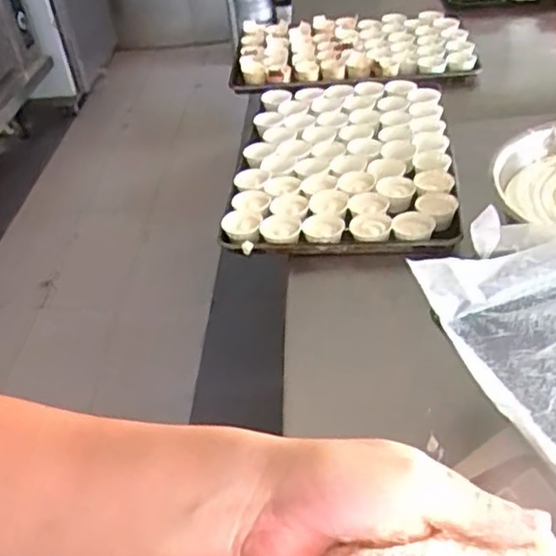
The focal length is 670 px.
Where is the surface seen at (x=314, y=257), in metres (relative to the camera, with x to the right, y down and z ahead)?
(0.060, -0.034, 1.096)

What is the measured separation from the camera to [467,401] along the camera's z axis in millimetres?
1000

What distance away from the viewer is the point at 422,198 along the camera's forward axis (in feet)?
3.760

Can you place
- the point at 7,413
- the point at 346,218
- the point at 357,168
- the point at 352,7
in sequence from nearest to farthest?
the point at 7,413
the point at 346,218
the point at 357,168
the point at 352,7

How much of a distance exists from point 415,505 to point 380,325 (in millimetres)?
755

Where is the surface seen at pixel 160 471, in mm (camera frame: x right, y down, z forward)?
(-60, 99, 343)

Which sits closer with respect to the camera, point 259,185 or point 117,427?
point 117,427

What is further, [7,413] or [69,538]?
[7,413]

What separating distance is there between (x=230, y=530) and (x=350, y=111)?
121.2 centimetres

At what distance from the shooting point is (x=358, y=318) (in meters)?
1.074

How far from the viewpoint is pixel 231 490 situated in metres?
0.324

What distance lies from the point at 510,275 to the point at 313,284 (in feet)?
1.366

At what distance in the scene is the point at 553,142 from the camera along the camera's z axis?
45.60 inches

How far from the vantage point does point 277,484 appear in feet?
1.030

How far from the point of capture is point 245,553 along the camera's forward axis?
1.059 feet

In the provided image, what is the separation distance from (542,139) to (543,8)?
3.021ft

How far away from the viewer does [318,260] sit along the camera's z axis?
43.16 inches

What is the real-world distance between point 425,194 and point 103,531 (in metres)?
0.923

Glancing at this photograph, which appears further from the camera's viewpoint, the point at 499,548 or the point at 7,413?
the point at 7,413

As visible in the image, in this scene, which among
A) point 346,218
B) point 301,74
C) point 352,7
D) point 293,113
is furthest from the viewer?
point 352,7

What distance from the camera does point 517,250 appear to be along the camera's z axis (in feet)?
2.567

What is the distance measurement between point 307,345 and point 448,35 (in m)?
1.018

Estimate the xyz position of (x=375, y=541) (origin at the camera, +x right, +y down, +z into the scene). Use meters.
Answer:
(0.043, 0.117, 0.299)
